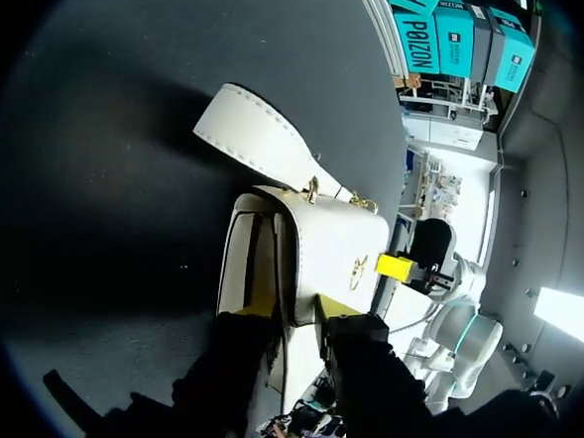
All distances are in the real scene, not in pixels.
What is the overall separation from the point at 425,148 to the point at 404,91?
5.605ft

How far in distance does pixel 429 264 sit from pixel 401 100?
4227 mm

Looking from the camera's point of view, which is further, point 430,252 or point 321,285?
point 430,252

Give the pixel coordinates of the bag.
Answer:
(338,245)

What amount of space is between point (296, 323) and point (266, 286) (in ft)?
0.084

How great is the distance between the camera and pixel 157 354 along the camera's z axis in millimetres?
78

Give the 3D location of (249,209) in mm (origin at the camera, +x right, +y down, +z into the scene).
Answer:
(-22, -5, 105)

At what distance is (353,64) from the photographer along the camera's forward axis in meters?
0.185

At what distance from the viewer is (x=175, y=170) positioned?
77 millimetres

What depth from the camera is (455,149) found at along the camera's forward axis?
145.50 inches

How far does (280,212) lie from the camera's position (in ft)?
0.322

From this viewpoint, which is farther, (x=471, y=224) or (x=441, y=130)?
(x=471, y=224)

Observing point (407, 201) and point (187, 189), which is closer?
point (187, 189)

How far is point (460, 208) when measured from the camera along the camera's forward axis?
13.295 feet

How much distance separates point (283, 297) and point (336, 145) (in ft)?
0.484

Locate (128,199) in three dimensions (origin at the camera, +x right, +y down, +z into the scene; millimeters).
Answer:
(-63, -8, 62)

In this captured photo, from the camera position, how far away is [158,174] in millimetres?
71

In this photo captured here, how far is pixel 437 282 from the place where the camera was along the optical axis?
21.5 cm
